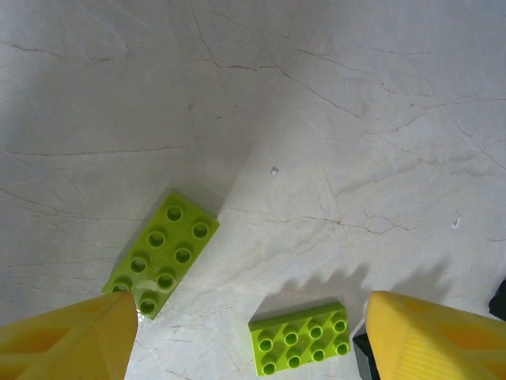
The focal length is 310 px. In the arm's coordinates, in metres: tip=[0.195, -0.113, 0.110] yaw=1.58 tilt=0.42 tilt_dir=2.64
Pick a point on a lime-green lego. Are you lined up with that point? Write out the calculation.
Lime-green lego: at (179, 229)
Going straight down, the gripper lands at: (215, 236)
Offset right in the picture ≈ -0.021 m
Offset up in the picture ≈ 0.009 m
Picture right, in the arm's axes = (cos(yaw), sin(yaw)) = (cos(1.58), sin(1.58)) = (-0.009, 1.000)
Picture up, in the arm's axes = (-sin(yaw), cos(yaw)) = (-1.000, -0.009)
Move = offset right * picture right + offset up * picture up = -0.021 * (-0.009, 1.000) + 0.009 * (-1.000, -0.009) = (-0.009, -0.021) m
New position = tip + move = (0.195, -0.113) + (-0.009, -0.021) = (0.186, -0.134) m
Length of the move = sqrt((-0.009)^2 + (-0.021)^2) = 0.023 m
Lined up (within 0.02 m)? 0.023 >= 0.02, so no
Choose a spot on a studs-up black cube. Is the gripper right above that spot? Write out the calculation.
Studs-up black cube: at (366, 363)
Going straight down, the gripper lands at: (215, 236)
Offset right in the picture ≈ 0.093 m
Offset up in the picture ≈ -0.085 m
Picture right, in the arm's axes = (cos(yaw), sin(yaw)) = (cos(1.58), sin(1.58)) = (-0.009, 1.000)
Picture up, in the arm's axes = (-sin(yaw), cos(yaw)) = (-1.000, -0.009)
Move = offset right * picture right + offset up * picture up = 0.093 * (-0.009, 1.000) + (-0.085) * (-1.000, -0.009) = (0.084, 0.094) m
New position = tip + move = (0.195, -0.113) + (0.084, 0.094) = (0.279, -0.019) m
Length of the move = sqrt(0.084^2 + 0.094^2) = 0.126 m
Lined up (within 0.02 m)? 0.126 >= 0.02, so no
